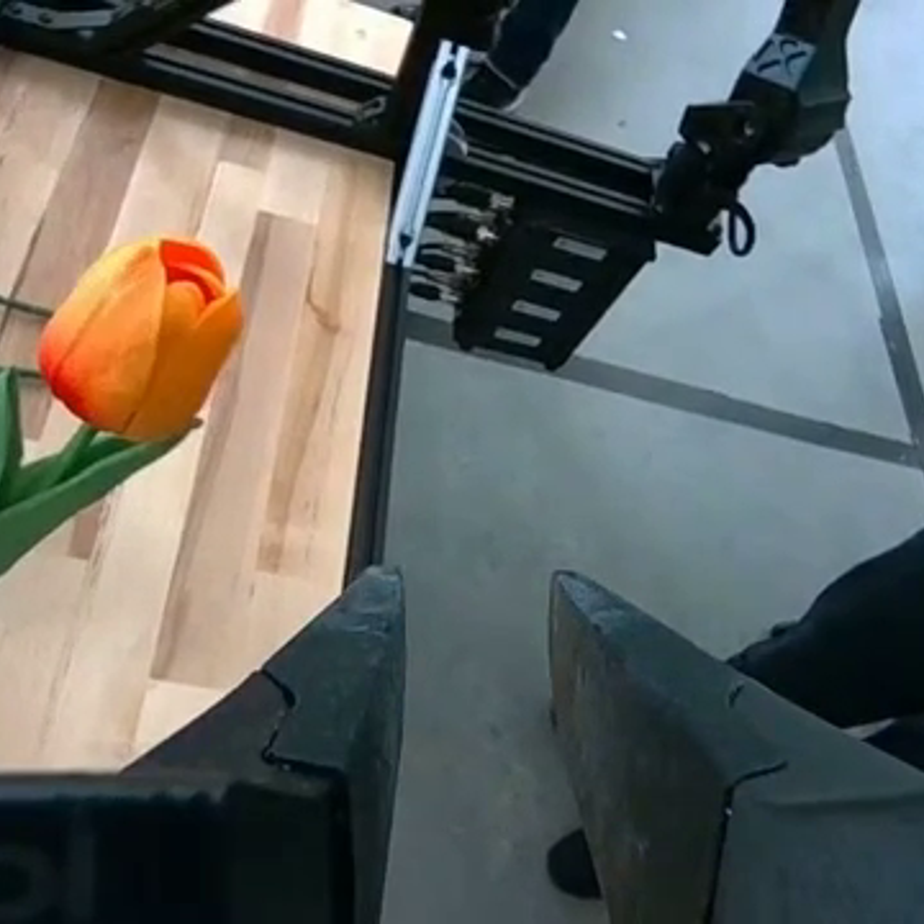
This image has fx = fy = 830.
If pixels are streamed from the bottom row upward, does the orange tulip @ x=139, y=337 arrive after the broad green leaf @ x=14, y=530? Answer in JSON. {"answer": "yes"}
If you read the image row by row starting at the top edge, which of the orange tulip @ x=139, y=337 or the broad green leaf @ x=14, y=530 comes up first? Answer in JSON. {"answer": "the orange tulip"}
